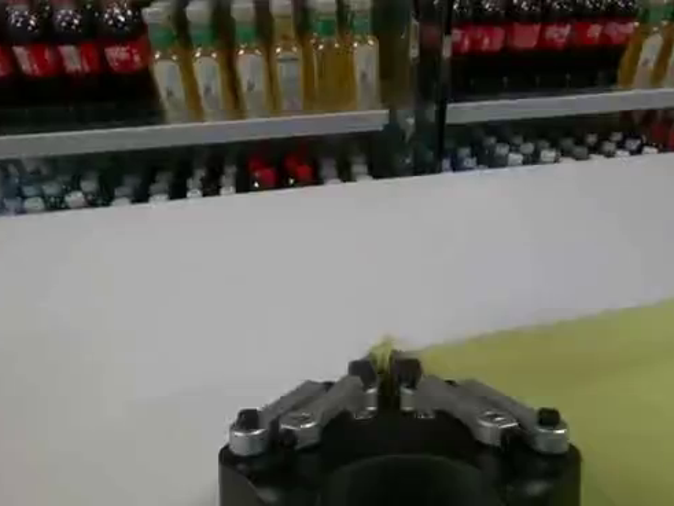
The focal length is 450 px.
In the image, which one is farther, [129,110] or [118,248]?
[129,110]

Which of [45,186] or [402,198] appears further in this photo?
[45,186]

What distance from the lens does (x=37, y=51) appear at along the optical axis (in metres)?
0.782

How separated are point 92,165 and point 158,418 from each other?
1017mm

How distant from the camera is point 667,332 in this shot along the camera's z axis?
23.8 cm

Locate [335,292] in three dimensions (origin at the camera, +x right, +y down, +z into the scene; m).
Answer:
(-0.001, 0.024, 0.281)

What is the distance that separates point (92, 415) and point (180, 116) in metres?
0.759

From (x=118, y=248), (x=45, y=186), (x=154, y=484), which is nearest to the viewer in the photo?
(x=154, y=484)

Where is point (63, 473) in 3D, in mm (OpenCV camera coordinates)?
(-108, 87, 182)

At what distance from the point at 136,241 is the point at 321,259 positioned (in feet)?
0.467

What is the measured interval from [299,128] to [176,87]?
0.768 ft

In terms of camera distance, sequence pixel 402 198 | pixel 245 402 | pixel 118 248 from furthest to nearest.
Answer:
pixel 402 198
pixel 118 248
pixel 245 402

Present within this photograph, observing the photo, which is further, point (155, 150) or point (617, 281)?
point (155, 150)

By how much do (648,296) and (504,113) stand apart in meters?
0.759

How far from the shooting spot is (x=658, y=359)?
8.70 inches

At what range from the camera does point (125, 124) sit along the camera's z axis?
2.779 ft

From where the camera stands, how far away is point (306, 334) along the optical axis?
24.8 cm

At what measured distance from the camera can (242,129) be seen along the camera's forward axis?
0.874 m

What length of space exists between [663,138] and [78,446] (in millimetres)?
1357

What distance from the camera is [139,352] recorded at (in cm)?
24.0

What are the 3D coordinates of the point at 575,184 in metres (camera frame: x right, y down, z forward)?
(0.218, -0.062, 0.403)

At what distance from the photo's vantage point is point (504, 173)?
1.406ft

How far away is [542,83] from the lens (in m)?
0.960
